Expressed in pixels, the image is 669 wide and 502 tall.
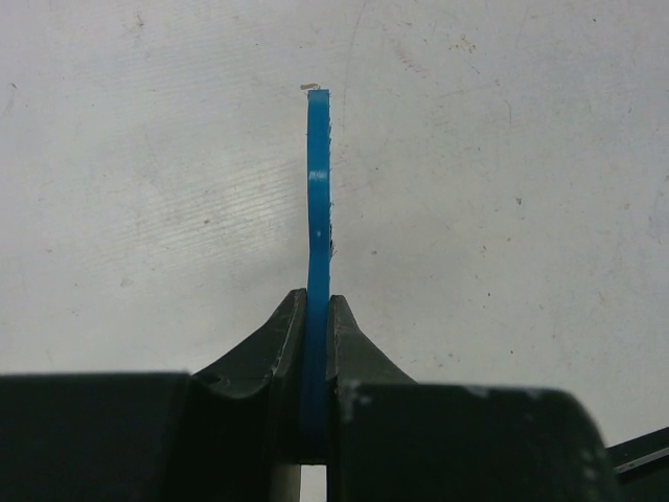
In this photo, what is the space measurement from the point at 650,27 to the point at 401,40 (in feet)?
0.677

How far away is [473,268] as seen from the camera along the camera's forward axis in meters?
0.322

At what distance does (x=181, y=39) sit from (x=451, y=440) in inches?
12.98

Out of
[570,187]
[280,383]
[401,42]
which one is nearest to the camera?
[280,383]

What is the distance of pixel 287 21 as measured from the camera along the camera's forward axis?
0.975 feet

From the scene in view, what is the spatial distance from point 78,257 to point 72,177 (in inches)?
2.23

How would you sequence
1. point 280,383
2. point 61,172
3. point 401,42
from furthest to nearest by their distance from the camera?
1. point 401,42
2. point 61,172
3. point 280,383

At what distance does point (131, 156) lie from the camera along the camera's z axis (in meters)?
0.290

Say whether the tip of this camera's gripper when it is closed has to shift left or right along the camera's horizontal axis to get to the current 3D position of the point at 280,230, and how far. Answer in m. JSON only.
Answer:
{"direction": "left", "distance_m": 0.033}

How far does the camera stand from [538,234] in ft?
1.070

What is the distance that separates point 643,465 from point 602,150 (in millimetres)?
274

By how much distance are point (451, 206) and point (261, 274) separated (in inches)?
6.03

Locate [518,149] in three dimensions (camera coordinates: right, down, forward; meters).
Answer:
(0.147, -0.084, 0.321)

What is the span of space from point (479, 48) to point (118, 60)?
26.6 cm

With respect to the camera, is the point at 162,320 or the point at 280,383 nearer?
the point at 280,383

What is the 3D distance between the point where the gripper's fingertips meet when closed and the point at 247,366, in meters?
0.071

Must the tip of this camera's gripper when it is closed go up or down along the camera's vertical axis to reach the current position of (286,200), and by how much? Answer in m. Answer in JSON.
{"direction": "up", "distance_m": 0.058}

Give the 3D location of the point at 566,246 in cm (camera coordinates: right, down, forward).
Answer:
(18.9, -0.8, 32.9)

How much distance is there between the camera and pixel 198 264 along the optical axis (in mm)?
299

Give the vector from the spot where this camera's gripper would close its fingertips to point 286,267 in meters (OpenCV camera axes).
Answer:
(-0.029, -0.009, 0.156)

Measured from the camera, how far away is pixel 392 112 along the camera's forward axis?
12.16 inches

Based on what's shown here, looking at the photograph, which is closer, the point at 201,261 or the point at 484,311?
the point at 201,261

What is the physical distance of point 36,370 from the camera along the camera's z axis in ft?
0.950

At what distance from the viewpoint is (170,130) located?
0.292 metres

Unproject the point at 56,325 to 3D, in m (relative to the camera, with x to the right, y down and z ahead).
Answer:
(-0.196, 0.050, 0.290)

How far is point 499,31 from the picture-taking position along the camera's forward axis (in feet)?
1.033
